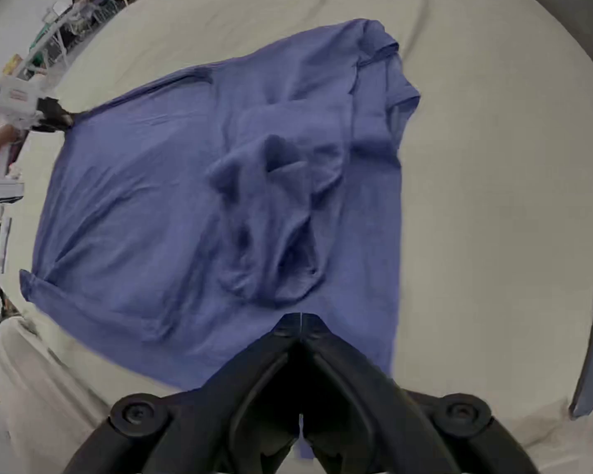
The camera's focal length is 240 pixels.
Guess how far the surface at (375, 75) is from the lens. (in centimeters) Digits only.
18.7
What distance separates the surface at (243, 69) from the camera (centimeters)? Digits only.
22.2
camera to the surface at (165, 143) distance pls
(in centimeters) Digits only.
21.6
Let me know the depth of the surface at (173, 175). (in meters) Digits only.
0.211
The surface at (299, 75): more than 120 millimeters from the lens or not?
Yes.
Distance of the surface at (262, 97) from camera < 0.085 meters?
No.
